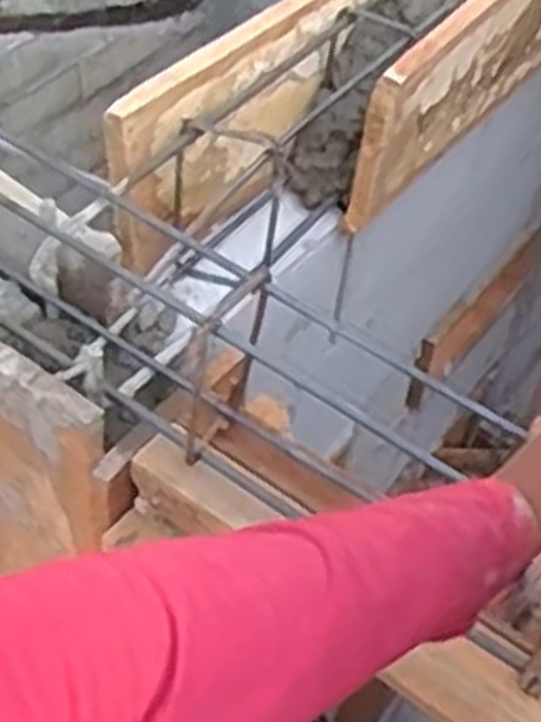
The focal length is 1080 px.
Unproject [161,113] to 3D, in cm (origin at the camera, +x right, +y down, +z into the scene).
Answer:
(-8.2, -18.7, 80.7)

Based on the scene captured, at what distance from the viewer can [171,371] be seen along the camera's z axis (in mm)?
827

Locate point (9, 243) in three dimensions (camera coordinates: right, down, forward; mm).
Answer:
(-219, -99, 902)

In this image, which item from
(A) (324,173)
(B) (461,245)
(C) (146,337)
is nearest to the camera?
(C) (146,337)

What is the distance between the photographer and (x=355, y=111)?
94.3 centimetres

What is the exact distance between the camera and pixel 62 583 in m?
0.382

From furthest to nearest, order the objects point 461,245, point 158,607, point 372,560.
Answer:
point 461,245 > point 372,560 > point 158,607

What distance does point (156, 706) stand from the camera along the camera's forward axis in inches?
14.90

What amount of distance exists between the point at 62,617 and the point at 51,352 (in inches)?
19.28

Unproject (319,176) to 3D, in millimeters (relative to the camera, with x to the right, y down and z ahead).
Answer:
(43, -166, 967)

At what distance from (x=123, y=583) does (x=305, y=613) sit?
2.97 inches

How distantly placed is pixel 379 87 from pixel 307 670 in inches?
21.29

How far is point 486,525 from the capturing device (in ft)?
1.582

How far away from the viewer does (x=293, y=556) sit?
0.429 m

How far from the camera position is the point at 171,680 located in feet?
1.256

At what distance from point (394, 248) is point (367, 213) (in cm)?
15.7

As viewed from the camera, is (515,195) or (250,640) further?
(515,195)

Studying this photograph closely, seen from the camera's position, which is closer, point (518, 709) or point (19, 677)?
point (19, 677)

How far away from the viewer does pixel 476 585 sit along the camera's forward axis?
1.598 feet

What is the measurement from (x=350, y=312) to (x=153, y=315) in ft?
0.970

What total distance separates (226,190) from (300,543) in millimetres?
519

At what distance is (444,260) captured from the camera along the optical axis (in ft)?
4.249

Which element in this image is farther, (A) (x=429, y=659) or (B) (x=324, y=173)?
(B) (x=324, y=173)
